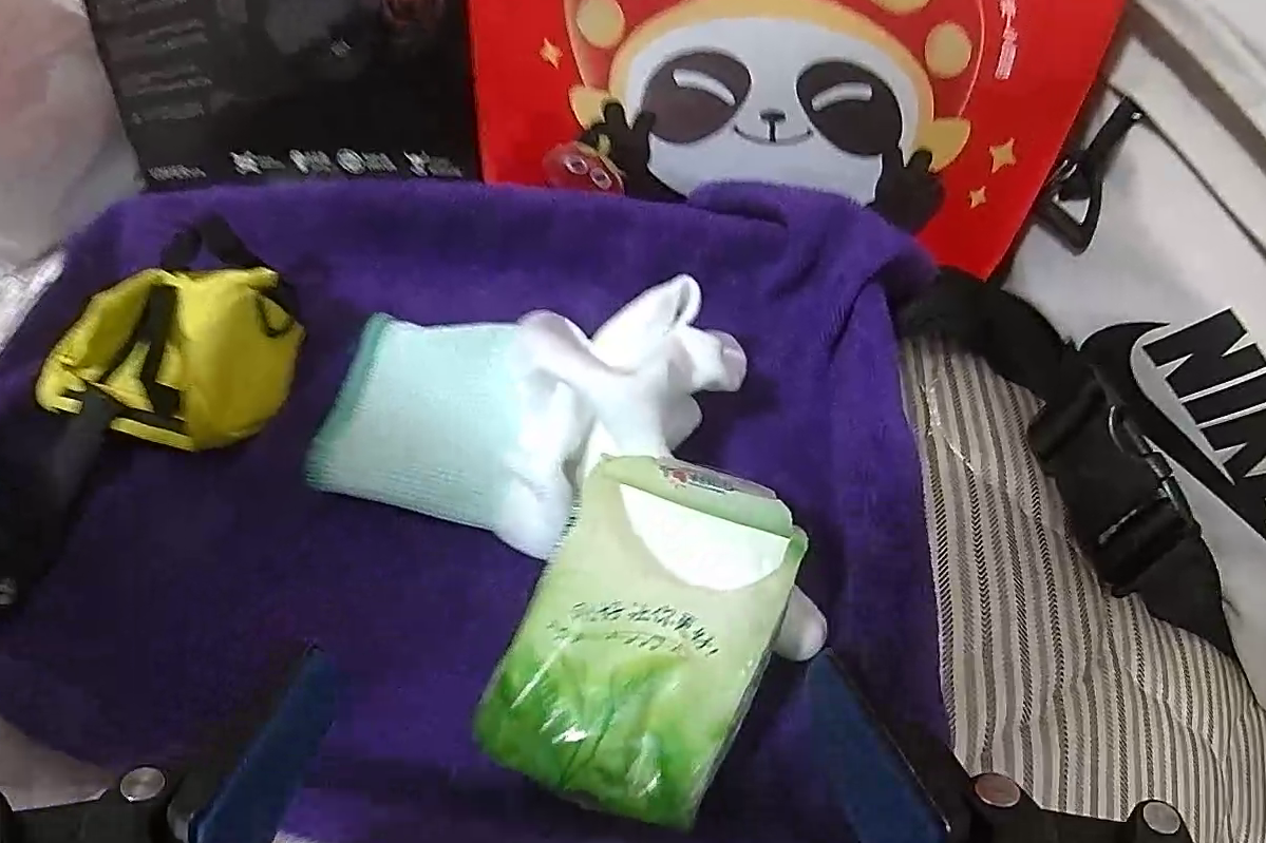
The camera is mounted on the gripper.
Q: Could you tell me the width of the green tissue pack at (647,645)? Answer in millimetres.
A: 54 millimetres.
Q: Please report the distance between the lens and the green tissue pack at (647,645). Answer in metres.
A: 0.134 metres.
